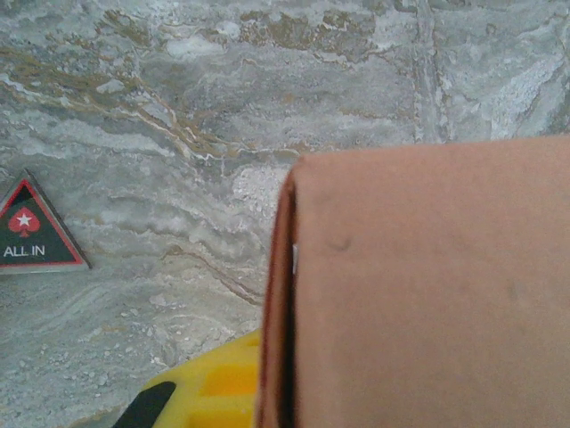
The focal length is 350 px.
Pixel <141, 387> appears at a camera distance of 22.5 centimeters.
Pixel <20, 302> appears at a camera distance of 20.5 centimeters.
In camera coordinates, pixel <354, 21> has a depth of 29.3 centimeters.
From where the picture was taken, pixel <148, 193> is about 23.2 centimeters away.
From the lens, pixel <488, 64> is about 34.3 centimeters away.
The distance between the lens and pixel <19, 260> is 19.9 centimeters.
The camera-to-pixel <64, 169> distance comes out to 21.5 centimeters.
